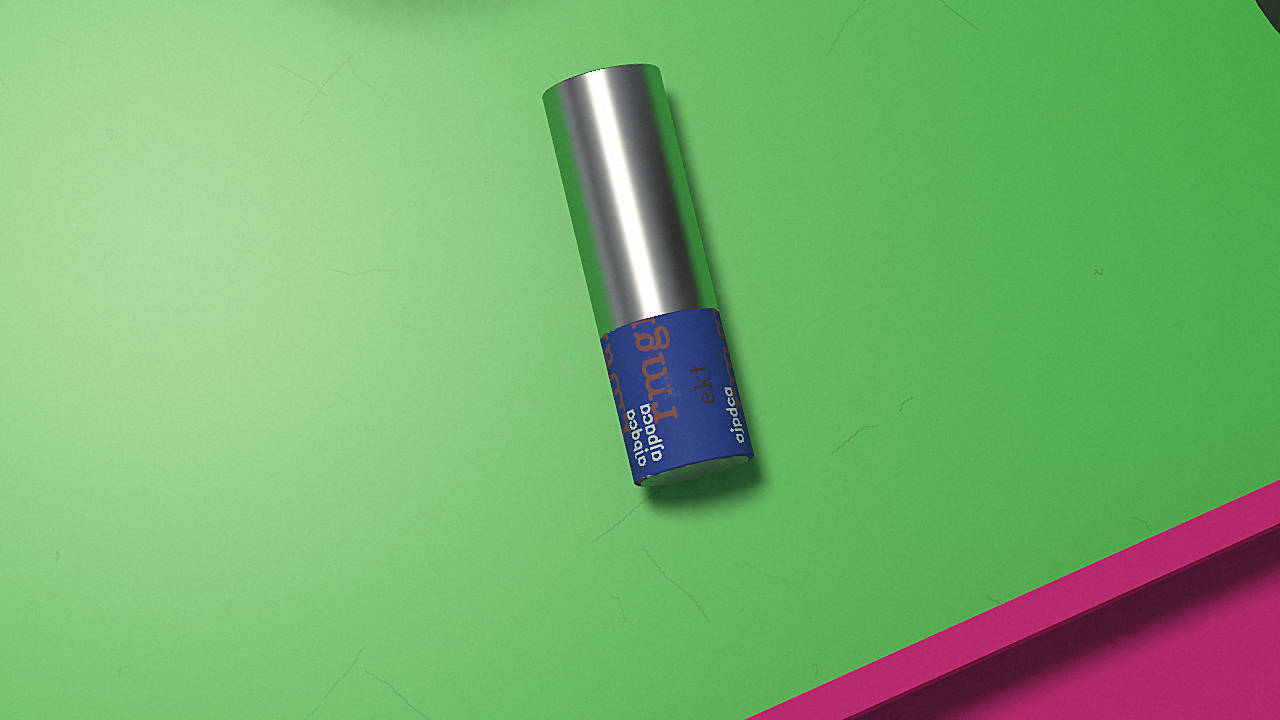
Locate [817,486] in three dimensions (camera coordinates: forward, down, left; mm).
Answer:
(637, 22, -31)

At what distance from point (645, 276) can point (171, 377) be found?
0.282 ft

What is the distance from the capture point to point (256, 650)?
24.88 inches

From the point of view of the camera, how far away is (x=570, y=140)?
0.628 m

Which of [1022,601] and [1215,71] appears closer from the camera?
[1022,601]

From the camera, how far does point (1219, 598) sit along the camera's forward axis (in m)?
0.631

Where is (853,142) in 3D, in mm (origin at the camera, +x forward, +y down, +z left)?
(647, -38, -38)

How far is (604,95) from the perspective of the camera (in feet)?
2.054

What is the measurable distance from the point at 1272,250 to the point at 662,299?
11.0 centimetres

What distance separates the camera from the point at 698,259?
62.7 cm

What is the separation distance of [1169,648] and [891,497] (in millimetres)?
54

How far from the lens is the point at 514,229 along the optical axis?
0.644m

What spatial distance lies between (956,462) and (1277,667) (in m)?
0.065

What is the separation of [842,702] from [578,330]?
0.083 meters

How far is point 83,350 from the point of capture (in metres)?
0.640

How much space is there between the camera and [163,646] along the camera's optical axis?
63.2cm

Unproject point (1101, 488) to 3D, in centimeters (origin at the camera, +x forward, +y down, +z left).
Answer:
(63.7, 2.2, -8.0)

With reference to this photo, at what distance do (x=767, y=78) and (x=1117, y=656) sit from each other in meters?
0.118

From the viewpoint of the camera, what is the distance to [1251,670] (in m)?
0.629
